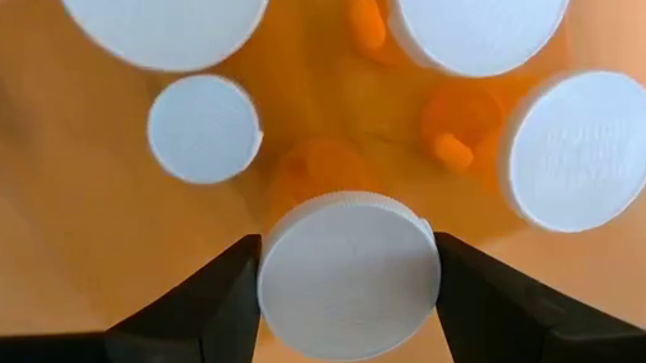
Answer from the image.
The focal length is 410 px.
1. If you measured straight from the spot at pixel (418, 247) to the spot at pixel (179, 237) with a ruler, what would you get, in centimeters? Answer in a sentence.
The Euclidean distance from the spot at pixel (418, 247) to the spot at pixel (179, 237) measures 10.8 centimetres.
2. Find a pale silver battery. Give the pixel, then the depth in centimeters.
I don't see any pale silver battery in this image.
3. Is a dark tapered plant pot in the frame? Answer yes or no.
no
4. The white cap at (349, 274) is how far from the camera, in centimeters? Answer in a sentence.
The camera is separated from the white cap at (349, 274) by 9.5 centimetres.
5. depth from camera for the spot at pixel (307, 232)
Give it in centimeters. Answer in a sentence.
The distance from the camera to the spot at pixel (307, 232) is 9.1 centimetres.
